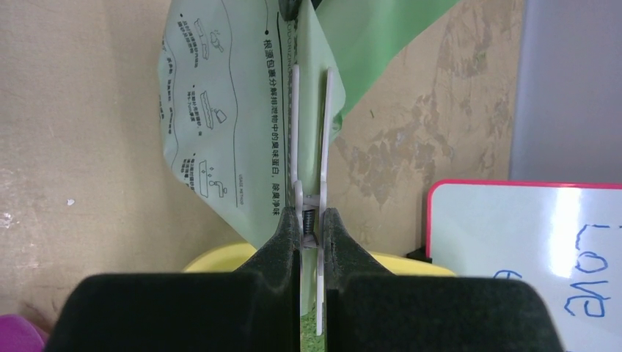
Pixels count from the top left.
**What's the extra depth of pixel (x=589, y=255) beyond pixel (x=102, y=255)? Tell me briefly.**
About 76 millimetres.

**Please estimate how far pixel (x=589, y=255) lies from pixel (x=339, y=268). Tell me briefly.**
Just about 431 millimetres.

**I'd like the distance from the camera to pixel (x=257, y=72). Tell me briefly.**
Roughly 185 millimetres.

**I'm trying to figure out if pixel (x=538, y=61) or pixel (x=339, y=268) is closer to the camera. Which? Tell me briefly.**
Going with pixel (x=339, y=268).

